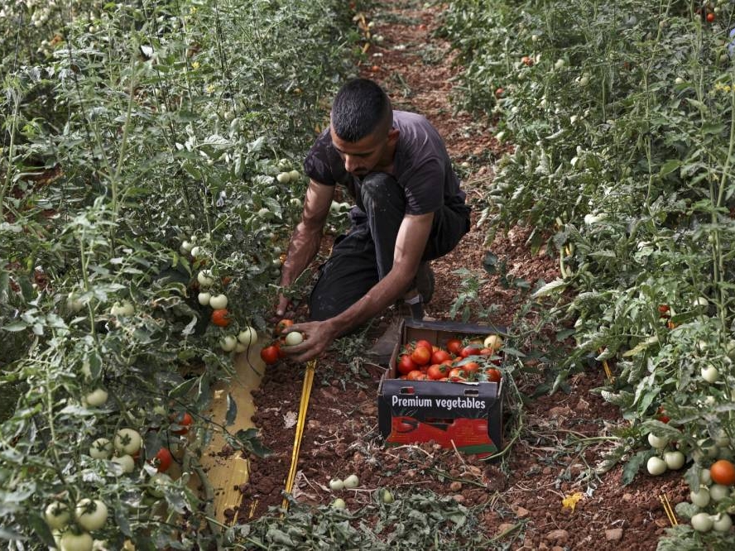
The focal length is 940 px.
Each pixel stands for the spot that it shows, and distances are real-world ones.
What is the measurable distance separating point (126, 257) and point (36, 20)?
3.00m

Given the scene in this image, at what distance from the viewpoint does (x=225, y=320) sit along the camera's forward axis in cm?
310

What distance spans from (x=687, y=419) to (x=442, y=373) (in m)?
0.90

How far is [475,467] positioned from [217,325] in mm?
960

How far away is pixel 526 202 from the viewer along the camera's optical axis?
156 inches

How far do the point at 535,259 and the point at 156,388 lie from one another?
7.01ft

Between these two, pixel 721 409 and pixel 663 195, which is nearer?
pixel 721 409

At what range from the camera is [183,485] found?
7.11 ft

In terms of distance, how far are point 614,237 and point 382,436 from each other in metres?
1.07

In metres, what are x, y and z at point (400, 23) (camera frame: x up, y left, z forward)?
(2.14, -0.28, 7.98)

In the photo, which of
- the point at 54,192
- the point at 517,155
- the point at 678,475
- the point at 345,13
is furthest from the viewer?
the point at 345,13

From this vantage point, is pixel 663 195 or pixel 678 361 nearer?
pixel 678 361

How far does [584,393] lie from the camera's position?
10.6ft

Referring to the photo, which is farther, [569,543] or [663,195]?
[663,195]

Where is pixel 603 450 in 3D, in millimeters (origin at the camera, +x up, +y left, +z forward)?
(-553, -747, 2969)

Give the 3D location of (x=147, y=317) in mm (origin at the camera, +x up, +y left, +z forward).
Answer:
(-106, 557, 2376)

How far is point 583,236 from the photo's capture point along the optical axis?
3487 millimetres

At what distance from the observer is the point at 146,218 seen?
10.6ft

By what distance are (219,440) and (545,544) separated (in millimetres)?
1094

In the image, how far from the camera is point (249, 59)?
397 centimetres

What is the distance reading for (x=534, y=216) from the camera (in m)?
3.88

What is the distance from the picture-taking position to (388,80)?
6489mm

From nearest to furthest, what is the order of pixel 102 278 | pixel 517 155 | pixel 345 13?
pixel 102 278 → pixel 517 155 → pixel 345 13
